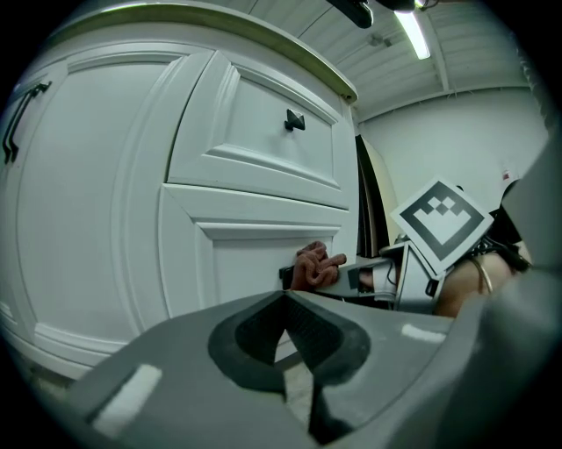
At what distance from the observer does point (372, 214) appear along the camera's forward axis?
155.7 cm

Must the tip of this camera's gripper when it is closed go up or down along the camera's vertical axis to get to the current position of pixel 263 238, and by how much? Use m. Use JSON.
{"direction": "up", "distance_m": 0.037}

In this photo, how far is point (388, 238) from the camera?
140.0 cm

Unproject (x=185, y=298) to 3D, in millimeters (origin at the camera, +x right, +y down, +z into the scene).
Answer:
(-95, 73, 103)

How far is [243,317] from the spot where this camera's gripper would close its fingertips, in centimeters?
5.3

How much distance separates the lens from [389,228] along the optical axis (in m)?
1.443

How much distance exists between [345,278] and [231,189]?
0.150 meters

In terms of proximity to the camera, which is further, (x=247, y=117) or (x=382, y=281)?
(x=247, y=117)

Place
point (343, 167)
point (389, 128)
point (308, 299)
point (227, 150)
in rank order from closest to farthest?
1. point (308, 299)
2. point (227, 150)
3. point (343, 167)
4. point (389, 128)

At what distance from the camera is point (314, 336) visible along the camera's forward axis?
69 millimetres

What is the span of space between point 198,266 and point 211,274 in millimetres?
16

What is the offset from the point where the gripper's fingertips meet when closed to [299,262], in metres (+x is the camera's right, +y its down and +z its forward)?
(0.011, -0.010, 0.037)

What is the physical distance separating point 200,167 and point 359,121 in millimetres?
3303

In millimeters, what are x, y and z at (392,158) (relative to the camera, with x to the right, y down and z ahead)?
(1955, -1182, 1787)

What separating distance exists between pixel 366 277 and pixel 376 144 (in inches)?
117.14

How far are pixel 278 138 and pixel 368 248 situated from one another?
1943mm

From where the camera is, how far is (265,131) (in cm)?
15.6

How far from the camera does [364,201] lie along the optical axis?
1579 mm

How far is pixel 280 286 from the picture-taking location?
17.1 cm

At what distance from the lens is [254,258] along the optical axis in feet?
0.488

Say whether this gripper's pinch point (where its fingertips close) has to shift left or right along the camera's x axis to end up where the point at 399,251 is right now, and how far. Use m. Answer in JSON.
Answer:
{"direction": "right", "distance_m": 0.085}

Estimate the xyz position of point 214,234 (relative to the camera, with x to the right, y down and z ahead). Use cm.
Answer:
(-6.6, 0.9, 12.0)

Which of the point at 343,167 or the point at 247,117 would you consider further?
the point at 343,167

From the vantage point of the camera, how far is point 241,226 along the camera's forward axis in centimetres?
13.5

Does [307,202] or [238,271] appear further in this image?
[307,202]

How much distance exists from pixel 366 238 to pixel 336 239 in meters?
1.755

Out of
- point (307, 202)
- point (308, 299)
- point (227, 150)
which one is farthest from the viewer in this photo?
point (307, 202)
